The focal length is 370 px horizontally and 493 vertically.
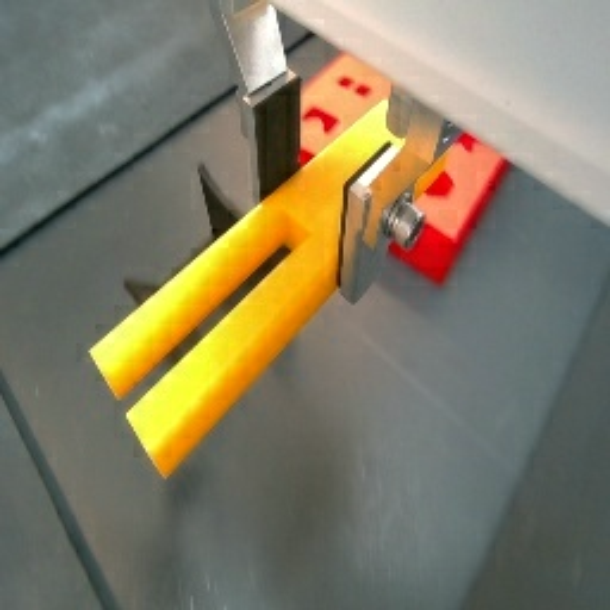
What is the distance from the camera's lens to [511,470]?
28.1 centimetres

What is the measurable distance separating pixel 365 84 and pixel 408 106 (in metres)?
0.377

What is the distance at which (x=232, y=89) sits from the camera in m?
0.552

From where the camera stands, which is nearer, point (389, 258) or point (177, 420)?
point (177, 420)

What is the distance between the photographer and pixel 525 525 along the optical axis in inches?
9.65

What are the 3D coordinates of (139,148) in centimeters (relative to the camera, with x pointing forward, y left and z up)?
(48.4, 20.8, 15.3)

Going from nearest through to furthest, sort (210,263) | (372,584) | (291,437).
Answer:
1. (210,263)
2. (372,584)
3. (291,437)

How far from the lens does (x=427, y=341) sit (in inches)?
13.29

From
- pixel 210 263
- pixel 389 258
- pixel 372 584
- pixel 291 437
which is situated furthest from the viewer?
pixel 389 258

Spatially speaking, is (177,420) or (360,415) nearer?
(177,420)

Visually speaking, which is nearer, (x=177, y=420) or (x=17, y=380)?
(x=177, y=420)

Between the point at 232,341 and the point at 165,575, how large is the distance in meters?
0.205

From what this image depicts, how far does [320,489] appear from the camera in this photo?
282mm

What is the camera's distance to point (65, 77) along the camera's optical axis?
45.0cm

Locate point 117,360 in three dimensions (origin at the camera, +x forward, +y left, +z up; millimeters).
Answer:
(120, 58, -14)

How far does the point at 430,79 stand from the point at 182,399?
9.1 cm

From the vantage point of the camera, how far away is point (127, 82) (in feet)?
1.577

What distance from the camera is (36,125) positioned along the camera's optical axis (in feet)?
1.423

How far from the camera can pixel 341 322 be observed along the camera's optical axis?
35.1cm

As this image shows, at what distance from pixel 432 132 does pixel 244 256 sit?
0.073 m

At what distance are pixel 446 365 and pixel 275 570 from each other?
0.189m

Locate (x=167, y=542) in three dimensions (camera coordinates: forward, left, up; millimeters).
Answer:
(270, 95, -130)

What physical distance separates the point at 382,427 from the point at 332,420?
0.041 meters
